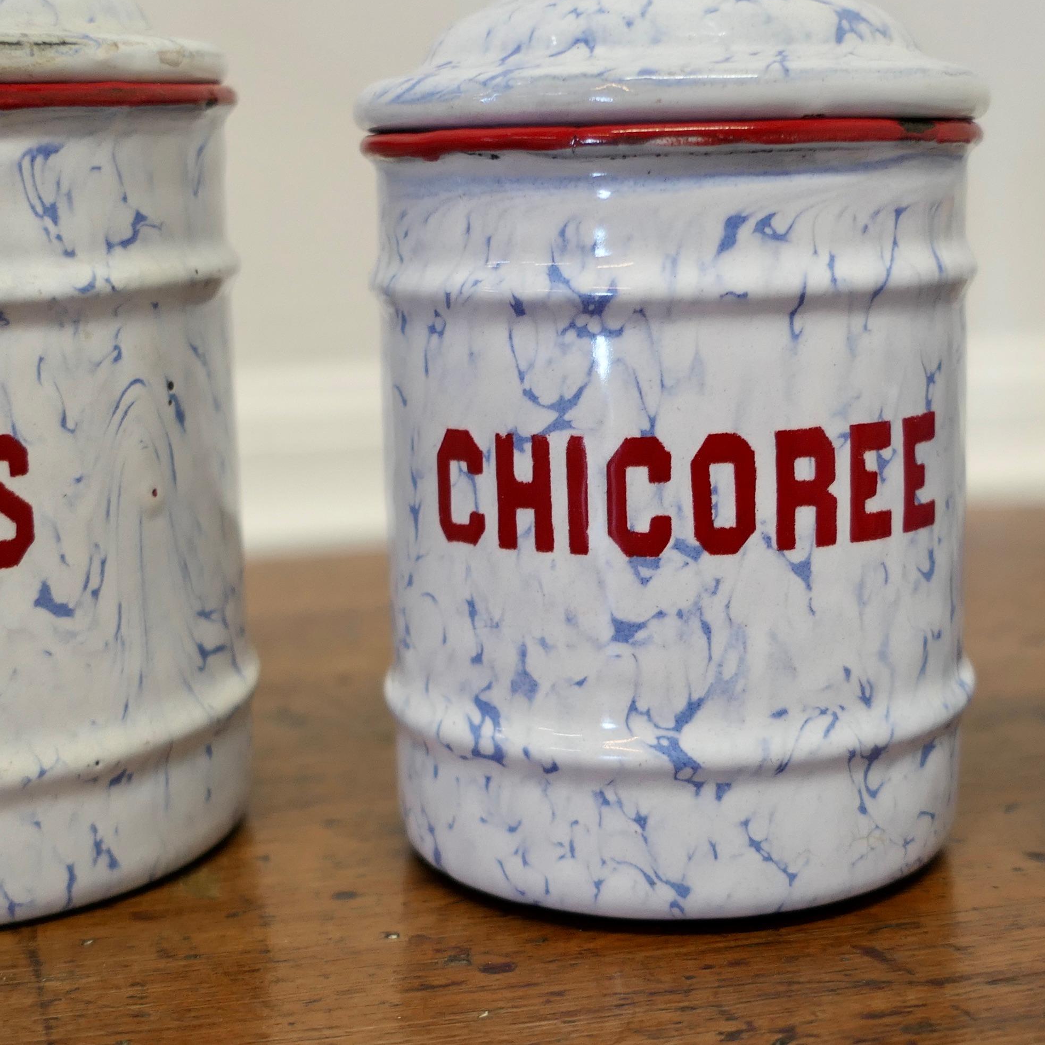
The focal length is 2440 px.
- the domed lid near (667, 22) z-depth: 13.3 inches
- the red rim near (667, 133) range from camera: 13.1 inches
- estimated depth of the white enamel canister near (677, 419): 13.3 inches
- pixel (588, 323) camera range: 13.3 inches
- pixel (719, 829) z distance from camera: 13.7 inches
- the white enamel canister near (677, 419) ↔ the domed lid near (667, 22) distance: 2.2 inches
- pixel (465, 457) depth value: 13.7 inches
